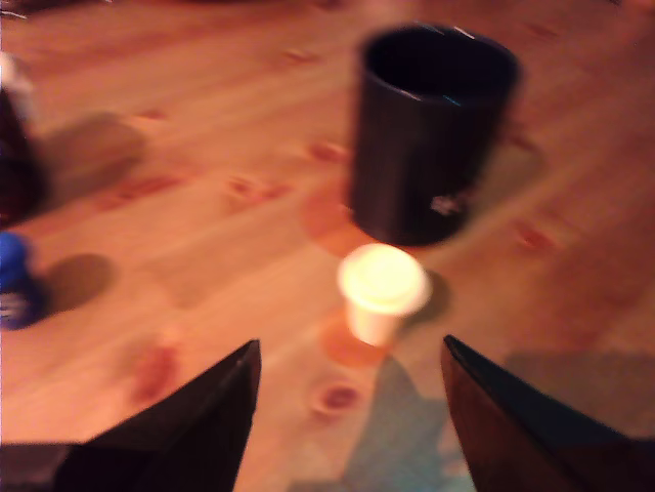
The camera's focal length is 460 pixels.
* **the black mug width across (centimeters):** 7.3
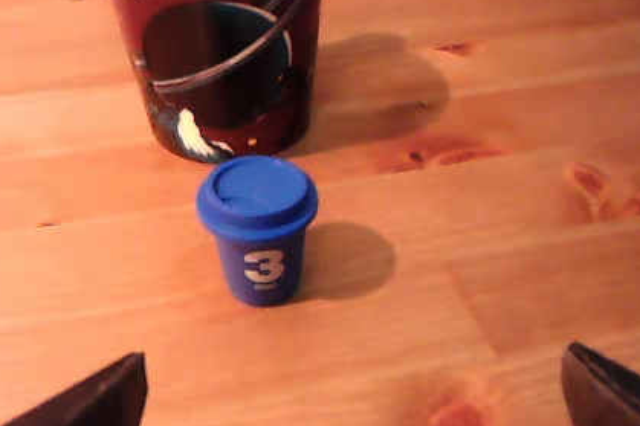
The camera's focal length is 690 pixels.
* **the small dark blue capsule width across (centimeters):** 2.8
